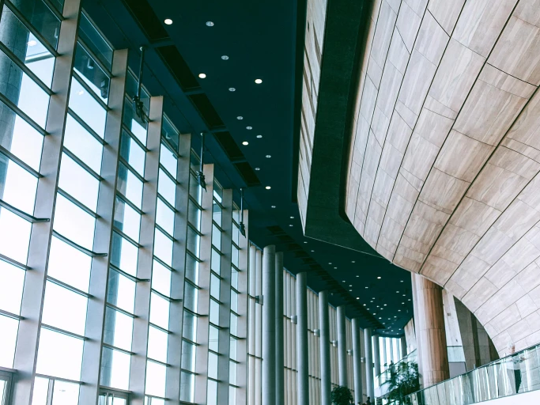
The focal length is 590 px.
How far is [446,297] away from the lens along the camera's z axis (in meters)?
30.6

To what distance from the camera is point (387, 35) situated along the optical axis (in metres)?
10.7

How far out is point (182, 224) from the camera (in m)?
22.1

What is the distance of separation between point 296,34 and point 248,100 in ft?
12.7

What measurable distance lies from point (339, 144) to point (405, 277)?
969 inches

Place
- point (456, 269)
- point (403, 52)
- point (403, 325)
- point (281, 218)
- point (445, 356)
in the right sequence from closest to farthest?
point (403, 52) → point (456, 269) → point (445, 356) → point (281, 218) → point (403, 325)

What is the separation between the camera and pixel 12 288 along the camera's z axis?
1287 centimetres

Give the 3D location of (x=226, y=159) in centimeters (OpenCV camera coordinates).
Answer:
(-181, -179, 2441)

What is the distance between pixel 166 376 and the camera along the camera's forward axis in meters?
20.5

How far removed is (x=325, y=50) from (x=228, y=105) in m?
7.64

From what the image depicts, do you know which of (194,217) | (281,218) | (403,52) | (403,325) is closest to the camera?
(403,52)

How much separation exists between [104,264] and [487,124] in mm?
10664

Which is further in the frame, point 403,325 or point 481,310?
point 403,325

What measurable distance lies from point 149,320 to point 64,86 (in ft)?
25.2

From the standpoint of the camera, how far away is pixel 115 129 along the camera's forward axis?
56.6ft

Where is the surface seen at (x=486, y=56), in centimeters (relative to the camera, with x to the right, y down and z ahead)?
(319, -215, 865)

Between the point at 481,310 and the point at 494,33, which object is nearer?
the point at 494,33

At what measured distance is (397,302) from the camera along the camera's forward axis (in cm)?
4748

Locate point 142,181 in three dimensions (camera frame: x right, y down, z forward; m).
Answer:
(-4.26, -0.70, 19.66)

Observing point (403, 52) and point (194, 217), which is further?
point (194, 217)

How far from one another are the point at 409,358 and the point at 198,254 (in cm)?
1190

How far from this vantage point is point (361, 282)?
4108 centimetres

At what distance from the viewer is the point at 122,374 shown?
17.8 m
